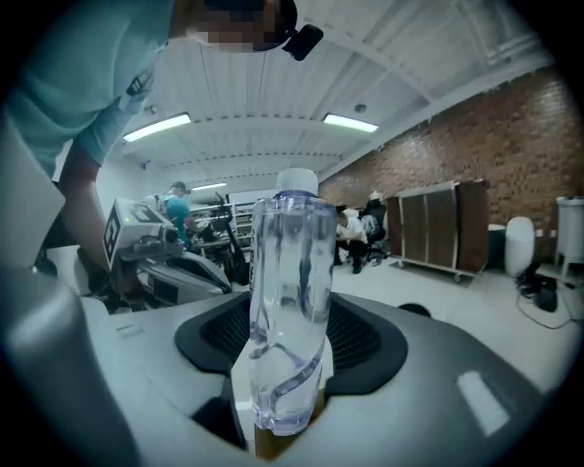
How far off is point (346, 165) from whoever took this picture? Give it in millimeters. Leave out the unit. 4199
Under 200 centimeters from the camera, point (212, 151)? Nope.
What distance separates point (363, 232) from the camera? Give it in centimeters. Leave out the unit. 213.5
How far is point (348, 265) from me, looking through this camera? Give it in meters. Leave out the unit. 2.366
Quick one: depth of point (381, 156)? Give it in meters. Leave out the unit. 2.844
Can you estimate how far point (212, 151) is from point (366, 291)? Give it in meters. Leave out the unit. 4.313
